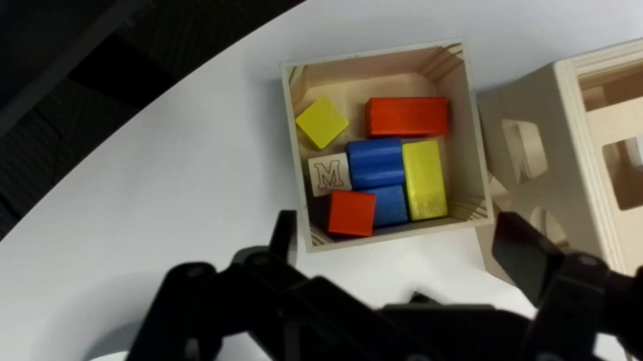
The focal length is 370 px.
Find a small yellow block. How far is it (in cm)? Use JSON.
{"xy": [420, 153], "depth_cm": 28.3}
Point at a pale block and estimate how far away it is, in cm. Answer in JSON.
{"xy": [329, 166], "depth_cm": 28.1}
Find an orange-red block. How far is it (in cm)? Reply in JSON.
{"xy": [400, 117], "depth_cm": 28.3}
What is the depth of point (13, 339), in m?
0.300
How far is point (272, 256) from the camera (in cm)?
11.8
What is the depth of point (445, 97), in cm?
28.5
